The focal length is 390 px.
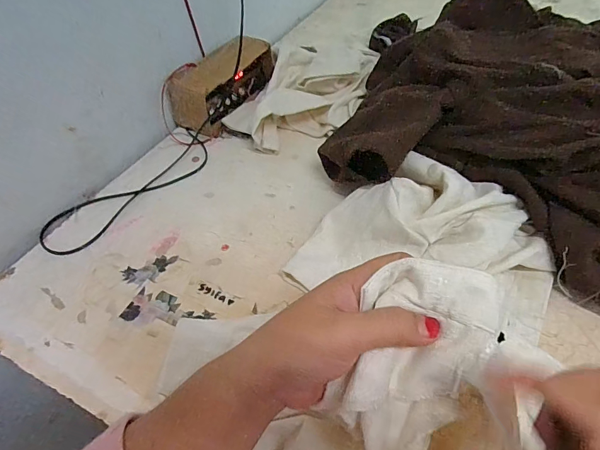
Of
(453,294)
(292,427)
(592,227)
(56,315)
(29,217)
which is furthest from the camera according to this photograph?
(29,217)

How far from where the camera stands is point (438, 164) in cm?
40.0

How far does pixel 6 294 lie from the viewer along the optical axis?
424mm

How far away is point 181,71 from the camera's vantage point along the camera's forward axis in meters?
0.581

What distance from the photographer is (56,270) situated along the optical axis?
442 mm

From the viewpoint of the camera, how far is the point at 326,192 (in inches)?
20.29

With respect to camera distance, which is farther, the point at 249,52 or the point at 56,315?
the point at 249,52

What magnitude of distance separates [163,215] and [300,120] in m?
0.259

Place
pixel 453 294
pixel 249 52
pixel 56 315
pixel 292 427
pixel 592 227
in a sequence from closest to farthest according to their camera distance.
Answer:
pixel 453 294
pixel 292 427
pixel 592 227
pixel 56 315
pixel 249 52

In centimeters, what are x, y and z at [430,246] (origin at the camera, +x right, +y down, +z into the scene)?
(13.4, 2.2, 39.7)

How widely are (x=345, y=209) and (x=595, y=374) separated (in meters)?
0.299

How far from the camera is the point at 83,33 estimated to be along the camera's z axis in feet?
1.488

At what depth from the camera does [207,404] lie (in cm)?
23.1

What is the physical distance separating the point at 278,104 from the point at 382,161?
22.0 cm

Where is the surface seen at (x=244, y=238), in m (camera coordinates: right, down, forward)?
(-0.067, 0.016, 0.470)

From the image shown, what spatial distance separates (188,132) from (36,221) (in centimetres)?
24.7

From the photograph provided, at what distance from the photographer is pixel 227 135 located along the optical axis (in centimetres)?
60.4

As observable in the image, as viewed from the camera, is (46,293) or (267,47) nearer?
(46,293)

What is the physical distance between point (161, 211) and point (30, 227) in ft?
0.496

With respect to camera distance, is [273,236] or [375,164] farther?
[273,236]

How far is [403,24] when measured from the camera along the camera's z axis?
2.235 ft

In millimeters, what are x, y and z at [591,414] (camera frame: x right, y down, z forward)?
(108, 70, 144)

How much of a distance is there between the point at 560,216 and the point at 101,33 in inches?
21.86
